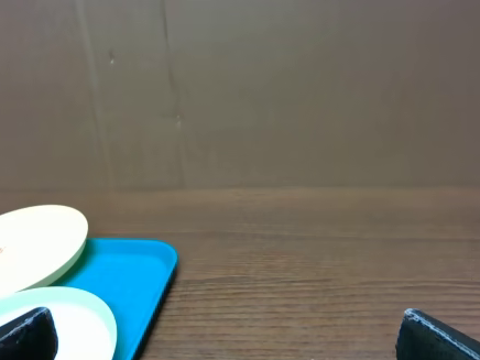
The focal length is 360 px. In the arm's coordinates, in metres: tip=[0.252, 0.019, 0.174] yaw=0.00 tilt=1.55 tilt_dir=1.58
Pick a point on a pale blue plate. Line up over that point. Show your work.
Pale blue plate: pixel (85, 338)
Going straight down, the gripper lands: below the picture
Offset right in the picture ~ -0.146 m
Offset up in the picture ~ 0.169 m
Picture right, in the arm's axes = (cos(yaw), sin(yaw)) = (cos(0.00), sin(0.00)) = (1.000, 0.000)
Picture up, in the arm's axes = (-sin(yaw), cos(yaw)) = (0.000, 1.000)
Move = offset right * picture right + offset up * picture up = -0.146 * (1.000, 0.000) + 0.169 * (0.000, 1.000) = (-0.146, 0.169) m
Target = tip + move = (0.252, 0.019) + (-0.146, 0.169) = (0.106, 0.188) m
Length of the move = sqrt((-0.146)**2 + 0.169**2) = 0.223 m
Lined up already (within 0.02 m)? 0.223 >= 0.02, so no
